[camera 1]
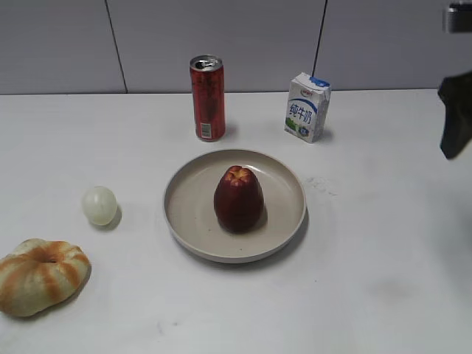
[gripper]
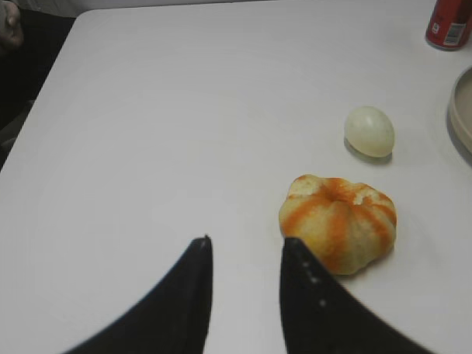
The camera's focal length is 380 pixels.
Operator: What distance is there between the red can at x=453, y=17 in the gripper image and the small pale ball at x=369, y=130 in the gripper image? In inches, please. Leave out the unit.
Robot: 8.7
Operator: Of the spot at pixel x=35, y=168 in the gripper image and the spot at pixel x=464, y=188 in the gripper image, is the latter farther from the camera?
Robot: no
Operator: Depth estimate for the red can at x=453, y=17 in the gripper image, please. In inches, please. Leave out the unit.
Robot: 18.1
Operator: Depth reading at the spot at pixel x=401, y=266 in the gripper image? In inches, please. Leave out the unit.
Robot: 12.8
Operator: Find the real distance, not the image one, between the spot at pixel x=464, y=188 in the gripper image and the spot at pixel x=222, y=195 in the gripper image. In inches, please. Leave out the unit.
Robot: 9.1
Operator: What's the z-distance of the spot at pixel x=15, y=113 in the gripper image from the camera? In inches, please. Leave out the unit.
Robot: 35.7
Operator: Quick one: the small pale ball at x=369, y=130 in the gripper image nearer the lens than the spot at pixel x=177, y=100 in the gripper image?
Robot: yes
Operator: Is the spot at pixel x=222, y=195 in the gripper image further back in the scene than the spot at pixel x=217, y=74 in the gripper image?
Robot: no
